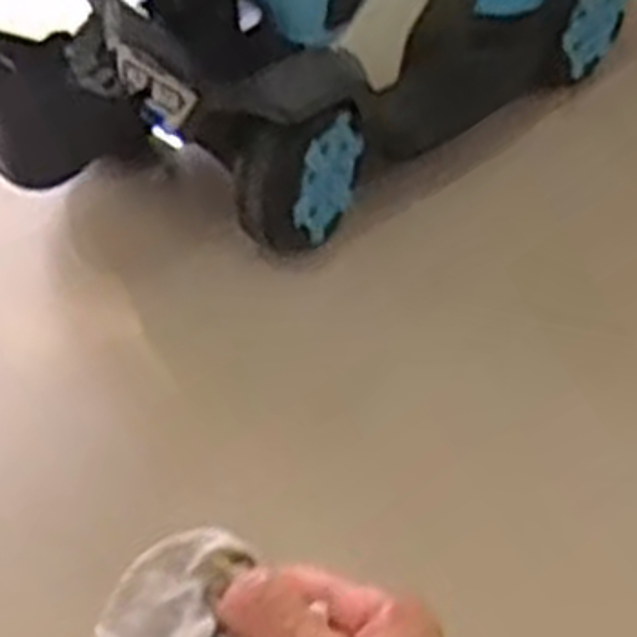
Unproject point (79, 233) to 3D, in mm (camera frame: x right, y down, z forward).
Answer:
(-251, -89, 1394)

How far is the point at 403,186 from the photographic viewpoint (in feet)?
4.780

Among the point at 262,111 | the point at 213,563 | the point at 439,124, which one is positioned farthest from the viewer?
the point at 439,124

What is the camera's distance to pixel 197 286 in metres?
1.438

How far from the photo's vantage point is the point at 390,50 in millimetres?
1260

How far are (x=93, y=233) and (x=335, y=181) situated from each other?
295 mm

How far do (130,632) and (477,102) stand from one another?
1.079 m

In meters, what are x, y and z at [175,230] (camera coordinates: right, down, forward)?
(-0.151, -0.093, 1.402)

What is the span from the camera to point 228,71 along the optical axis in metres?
1.163

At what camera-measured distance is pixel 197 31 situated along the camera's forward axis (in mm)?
1157

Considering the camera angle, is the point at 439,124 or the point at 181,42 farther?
the point at 439,124

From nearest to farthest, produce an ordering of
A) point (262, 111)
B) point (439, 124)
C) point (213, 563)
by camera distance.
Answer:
point (213, 563) < point (262, 111) < point (439, 124)

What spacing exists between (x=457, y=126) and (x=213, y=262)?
301 mm

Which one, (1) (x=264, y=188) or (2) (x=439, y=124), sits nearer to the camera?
(1) (x=264, y=188)

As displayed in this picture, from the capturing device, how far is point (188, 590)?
421 millimetres

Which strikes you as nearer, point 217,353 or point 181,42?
point 181,42

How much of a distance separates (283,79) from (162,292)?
0.343 metres

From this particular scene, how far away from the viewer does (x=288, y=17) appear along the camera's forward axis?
47.58 inches

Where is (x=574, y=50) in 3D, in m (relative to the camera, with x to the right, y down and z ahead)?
(0.281, -0.295, 1.451)

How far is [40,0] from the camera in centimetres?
133.5

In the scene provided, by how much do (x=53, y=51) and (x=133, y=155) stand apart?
20.0 centimetres

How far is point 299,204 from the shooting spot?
1.198m

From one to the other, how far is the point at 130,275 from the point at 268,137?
32.7cm
